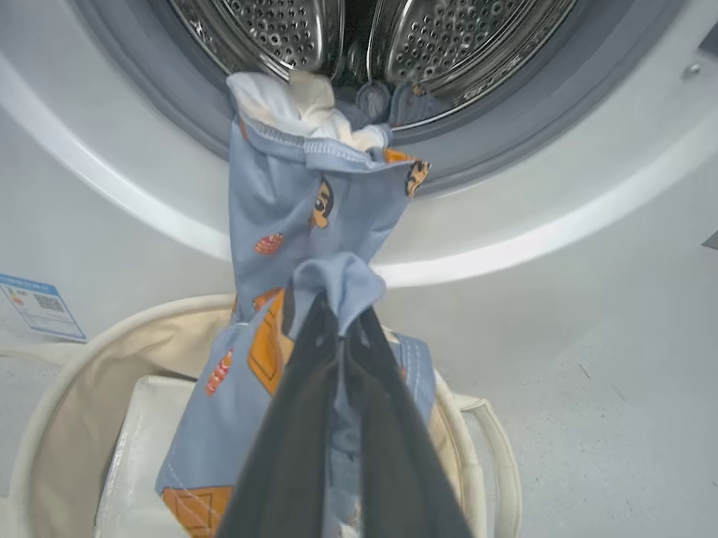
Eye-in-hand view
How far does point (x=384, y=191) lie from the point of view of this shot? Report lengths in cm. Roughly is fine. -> The camera is 23 centimeters from point (x=384, y=191).
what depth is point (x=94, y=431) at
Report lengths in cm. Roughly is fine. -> 28 centimeters, roughly.
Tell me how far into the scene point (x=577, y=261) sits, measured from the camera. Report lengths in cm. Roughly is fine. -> It's about 29 centimeters away.
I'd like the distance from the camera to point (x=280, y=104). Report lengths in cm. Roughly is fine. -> Roughly 26 centimeters from the viewpoint.
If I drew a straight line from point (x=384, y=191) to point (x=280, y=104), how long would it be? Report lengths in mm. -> It comes to 106 millimeters.
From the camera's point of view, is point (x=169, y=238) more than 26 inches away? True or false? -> False
